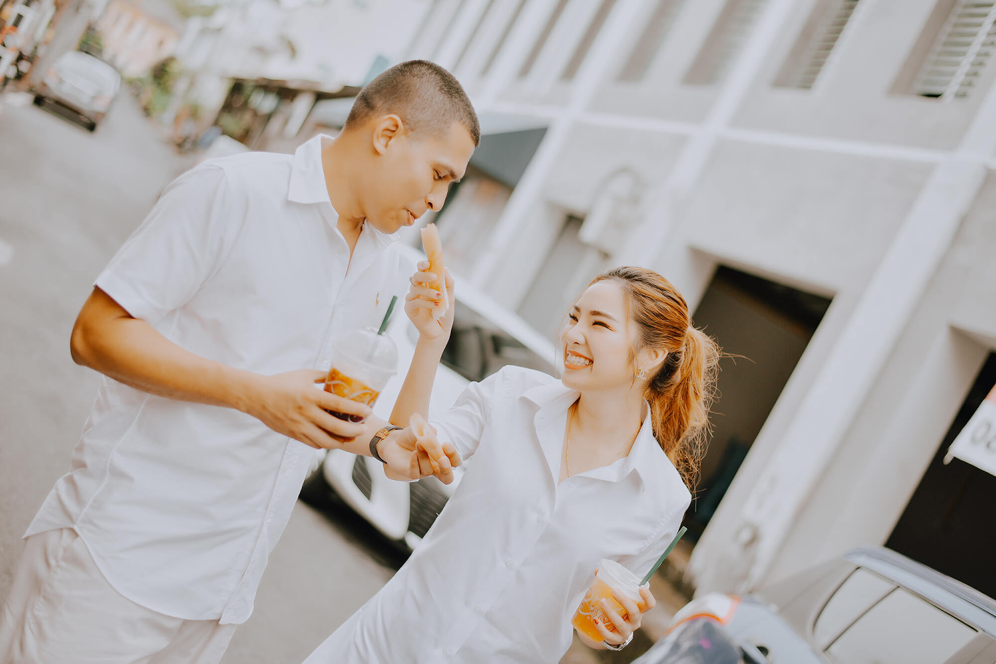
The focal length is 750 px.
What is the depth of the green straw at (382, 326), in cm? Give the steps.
Opposite edges: (396, 295), (370, 357)
Actual size ≈ 16.3 cm
Apparent size = √((396 − 370)² + (357 − 295)²) = 67 px
Depth = focal length × actual size ÷ apparent size = 750 × 16.3 ÷ 67 = 182.5 cm
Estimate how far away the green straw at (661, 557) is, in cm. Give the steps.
Opposite edges: (685, 527), (642, 585)
Actual size ≈ 20.0 cm
Apparent size = √((685 − 642)² + (585 − 527)²) = 72 px
Depth = focal length × actual size ÷ apparent size = 750 × 20.0 ÷ 72 = 208.3 cm
